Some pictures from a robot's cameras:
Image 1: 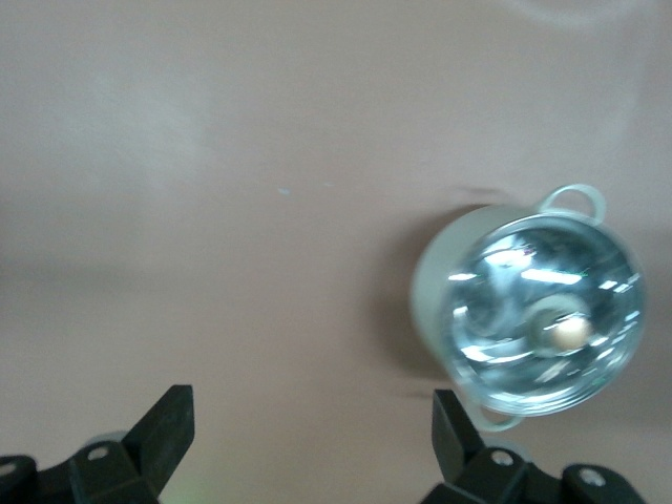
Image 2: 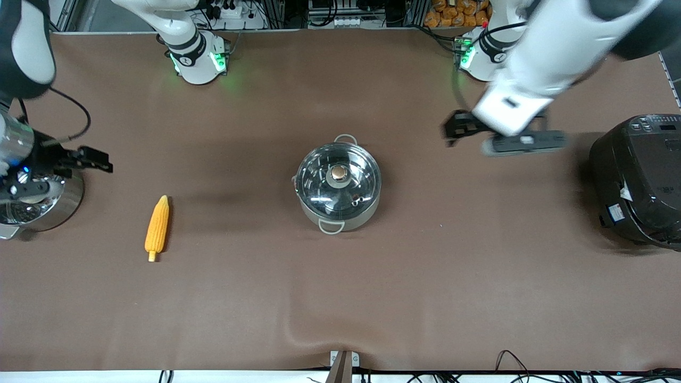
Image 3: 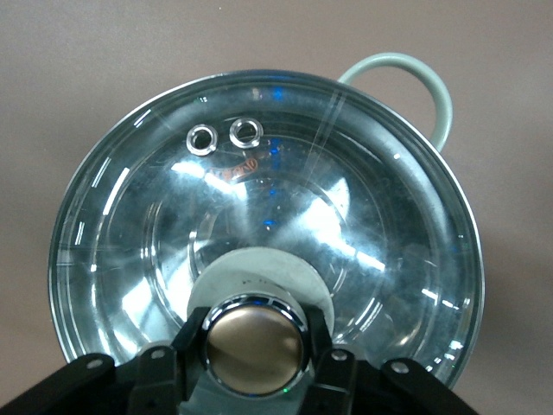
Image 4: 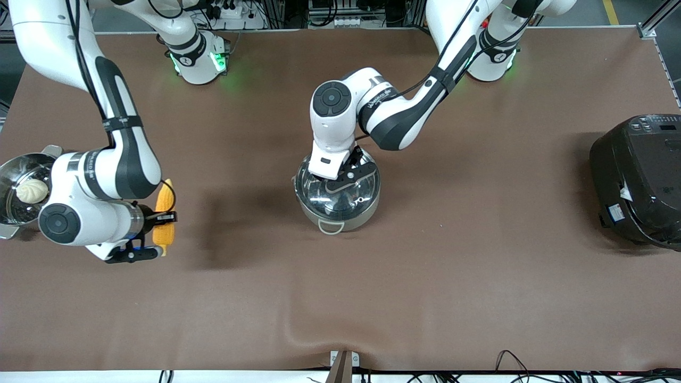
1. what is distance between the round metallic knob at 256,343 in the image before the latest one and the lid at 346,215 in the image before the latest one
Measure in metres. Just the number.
0.099
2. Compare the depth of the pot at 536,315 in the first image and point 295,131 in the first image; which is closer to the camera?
pot at 536,315 in the first image
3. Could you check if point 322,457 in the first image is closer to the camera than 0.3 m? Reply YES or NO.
NO
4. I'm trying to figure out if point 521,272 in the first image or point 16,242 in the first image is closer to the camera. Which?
point 521,272 in the first image
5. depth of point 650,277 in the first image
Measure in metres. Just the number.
0.609
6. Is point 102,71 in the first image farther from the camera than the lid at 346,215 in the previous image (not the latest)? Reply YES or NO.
YES
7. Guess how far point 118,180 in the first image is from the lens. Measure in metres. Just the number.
0.535
